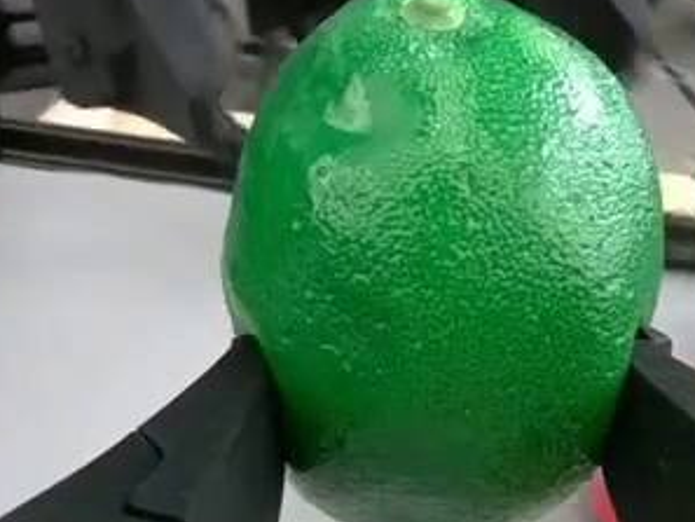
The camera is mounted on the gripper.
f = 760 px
How wide is the lime from the gripper's point of view?
~5.1 cm
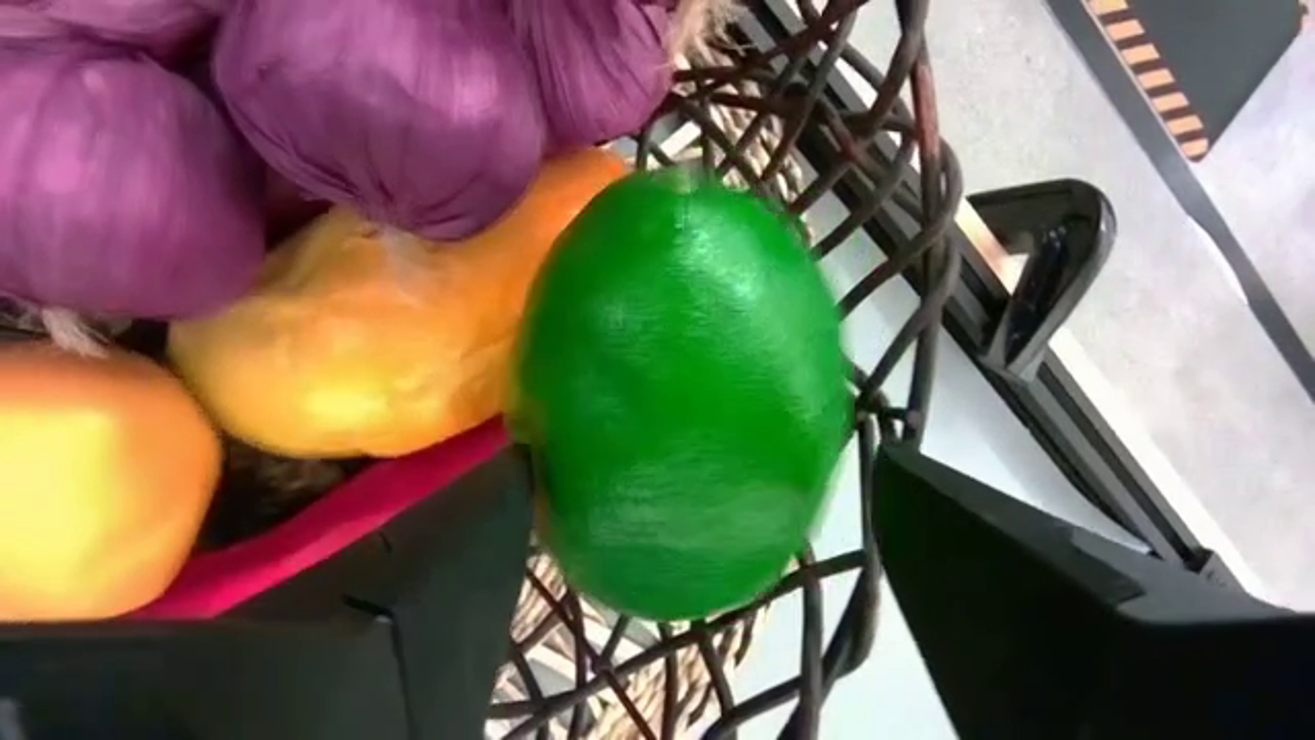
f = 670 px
How wide is the green lime from the gripper's point of view?
~5.7 cm
